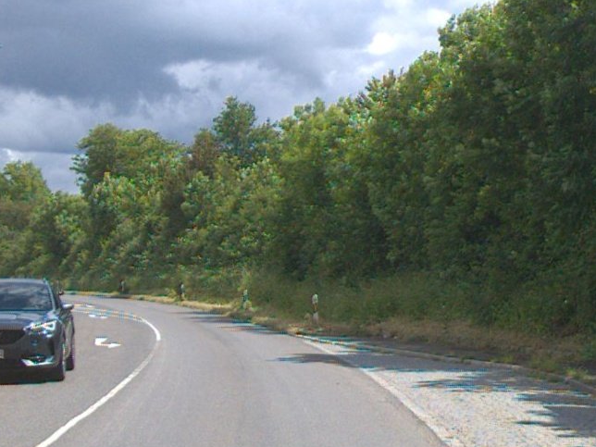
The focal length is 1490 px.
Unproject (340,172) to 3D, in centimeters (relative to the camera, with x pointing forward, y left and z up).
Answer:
(4741, -135, 153)

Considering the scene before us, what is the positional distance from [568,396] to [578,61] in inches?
425

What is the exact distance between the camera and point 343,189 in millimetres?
49098

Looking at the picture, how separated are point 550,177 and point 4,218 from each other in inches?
705

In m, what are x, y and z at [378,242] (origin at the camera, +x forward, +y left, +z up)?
(48.61, -2.64, -0.58)

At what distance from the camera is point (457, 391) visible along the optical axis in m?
20.1

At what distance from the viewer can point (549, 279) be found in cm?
3137

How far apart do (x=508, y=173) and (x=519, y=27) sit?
2.82 metres

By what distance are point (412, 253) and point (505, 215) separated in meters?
12.6

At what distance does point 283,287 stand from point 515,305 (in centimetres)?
2710

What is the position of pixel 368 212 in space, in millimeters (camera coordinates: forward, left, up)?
(48176, -2281, 338)

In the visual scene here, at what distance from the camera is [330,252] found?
54826 mm

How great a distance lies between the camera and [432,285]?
132 feet

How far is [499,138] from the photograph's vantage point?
1186 inches

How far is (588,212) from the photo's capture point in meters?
28.9

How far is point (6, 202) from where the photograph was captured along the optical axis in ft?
40.9

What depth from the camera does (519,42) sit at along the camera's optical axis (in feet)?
99.0
